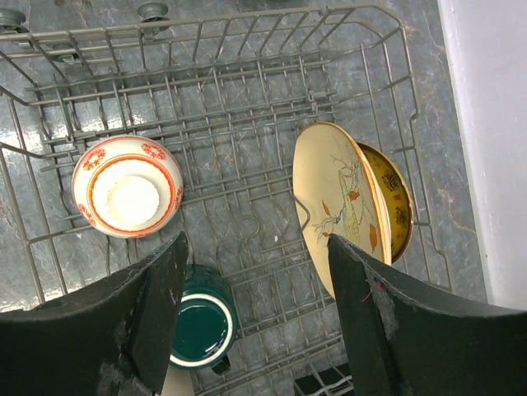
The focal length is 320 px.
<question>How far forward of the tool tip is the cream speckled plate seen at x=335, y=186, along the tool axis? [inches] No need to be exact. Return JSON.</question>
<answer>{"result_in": 6}</answer>
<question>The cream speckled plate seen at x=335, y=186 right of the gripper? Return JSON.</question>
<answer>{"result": true}</answer>
